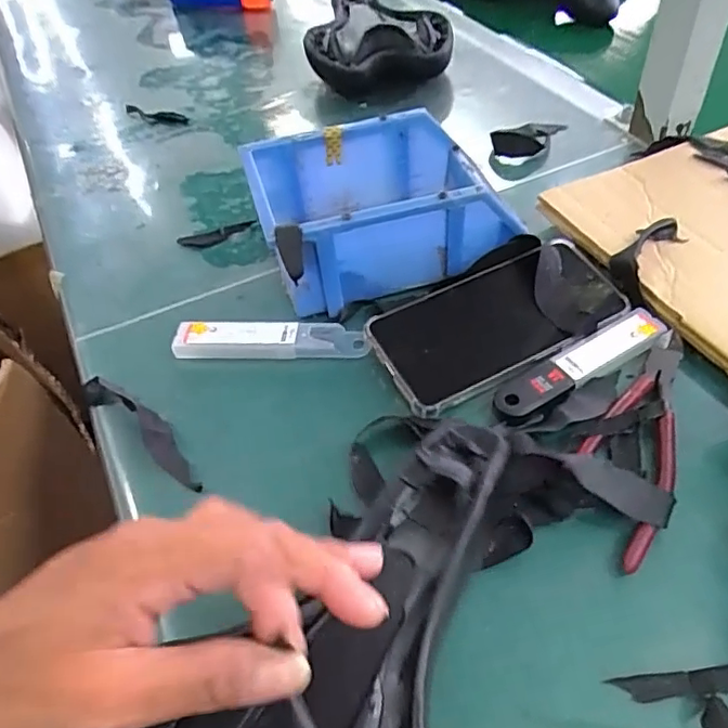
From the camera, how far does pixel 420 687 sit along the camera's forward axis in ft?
0.772

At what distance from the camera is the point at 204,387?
1.344 feet

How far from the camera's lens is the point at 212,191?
0.557 meters

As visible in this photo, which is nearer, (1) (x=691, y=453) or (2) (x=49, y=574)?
(2) (x=49, y=574)

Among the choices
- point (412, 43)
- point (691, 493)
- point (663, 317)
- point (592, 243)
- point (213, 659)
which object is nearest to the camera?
point (213, 659)

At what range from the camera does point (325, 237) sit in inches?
15.32

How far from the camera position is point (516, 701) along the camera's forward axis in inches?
10.39

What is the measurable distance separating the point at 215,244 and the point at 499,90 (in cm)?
35.2

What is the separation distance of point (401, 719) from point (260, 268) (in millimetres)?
339

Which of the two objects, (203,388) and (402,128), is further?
(402,128)

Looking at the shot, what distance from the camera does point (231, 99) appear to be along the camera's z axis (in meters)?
0.688

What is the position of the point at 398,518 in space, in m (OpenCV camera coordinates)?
(0.016, 0.073, 0.289)

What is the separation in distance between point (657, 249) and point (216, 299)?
1.040 ft

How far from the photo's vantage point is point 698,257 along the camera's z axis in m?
0.420

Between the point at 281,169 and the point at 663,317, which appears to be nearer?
the point at 663,317

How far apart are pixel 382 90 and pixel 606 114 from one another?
227 mm

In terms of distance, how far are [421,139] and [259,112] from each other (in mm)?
254

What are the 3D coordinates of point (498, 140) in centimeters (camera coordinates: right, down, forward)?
(12.2, -20.1, 55.5)

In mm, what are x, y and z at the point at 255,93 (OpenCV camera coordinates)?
(-115, -290, 689)

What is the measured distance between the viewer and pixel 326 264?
0.411 m

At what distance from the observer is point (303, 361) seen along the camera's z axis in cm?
41.3

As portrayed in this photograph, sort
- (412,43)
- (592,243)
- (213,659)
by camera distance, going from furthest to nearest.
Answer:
(412,43) > (592,243) > (213,659)
